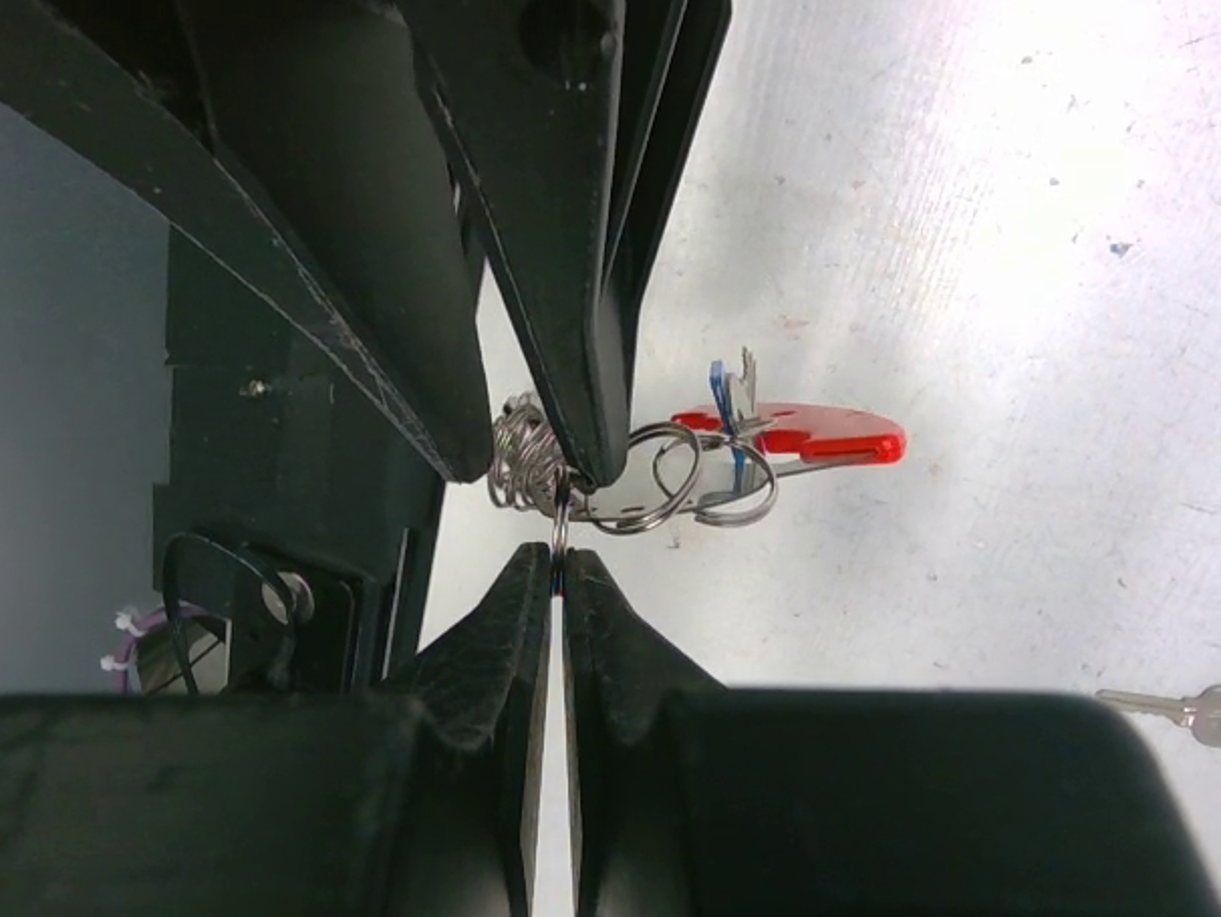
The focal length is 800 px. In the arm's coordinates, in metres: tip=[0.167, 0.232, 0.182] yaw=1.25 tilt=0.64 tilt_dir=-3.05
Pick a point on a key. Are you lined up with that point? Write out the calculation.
Key: at (1165, 706)
Where the gripper would land if lowered vertically: (694, 390)
Gap right in the image ≈ 0.184 m
Gap up in the image ≈ -0.109 m
Image right, in the arm's axes = (cos(yaw), sin(yaw)) = (cos(1.25), sin(1.25)) = (0.315, 0.949)
Image up, in the arm's axes = (-sin(yaw), cos(yaw)) = (-0.949, 0.315)
Move = gap right × image right + gap up × image up = 0.184 × (0.315, 0.949) + (-0.109) × (-0.949, 0.315) = (0.161, 0.140) m
Target = tip + move = (0.167, 0.232) + (0.161, 0.140) = (0.328, 0.372) m
Distance to move = √(0.161² + 0.140²) = 0.213 m
Lined up (within 0.02 m)? 0.213 ≥ 0.02, so no
